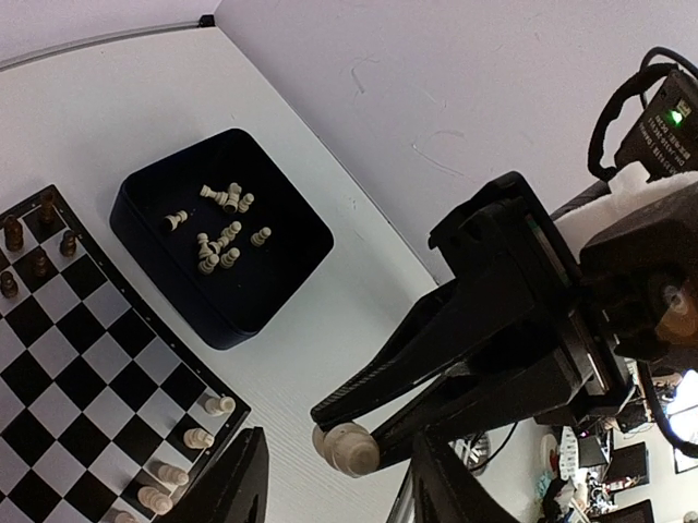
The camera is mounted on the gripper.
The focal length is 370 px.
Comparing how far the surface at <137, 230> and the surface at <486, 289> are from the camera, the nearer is the surface at <486, 289>.
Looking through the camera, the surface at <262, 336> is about 38cm away.
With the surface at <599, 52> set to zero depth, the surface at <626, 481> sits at 217cm.
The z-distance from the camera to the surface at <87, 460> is 20cm.
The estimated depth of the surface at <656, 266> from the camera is 6cm.
